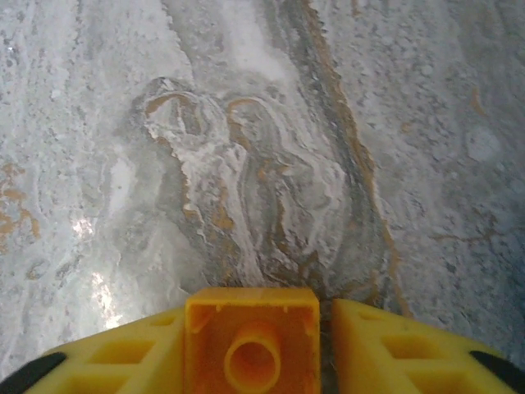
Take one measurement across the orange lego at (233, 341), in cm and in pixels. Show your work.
True size ~ 3.2 cm
Edge pixels: (185, 341), (318, 341)
Size in the image = 318 - 185 = 133 px
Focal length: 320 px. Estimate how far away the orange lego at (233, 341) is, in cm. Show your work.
Distance from the camera = focal length * true size / size in the image = 320 * 3.2 / 133 = 7.7 cm
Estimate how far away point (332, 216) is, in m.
0.099
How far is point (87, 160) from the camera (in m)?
0.105
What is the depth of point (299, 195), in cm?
10.0
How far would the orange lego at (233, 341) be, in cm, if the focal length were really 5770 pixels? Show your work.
Distance from the camera = focal length * true size / size in the image = 5770 * 3.2 / 133 = 138.8 cm
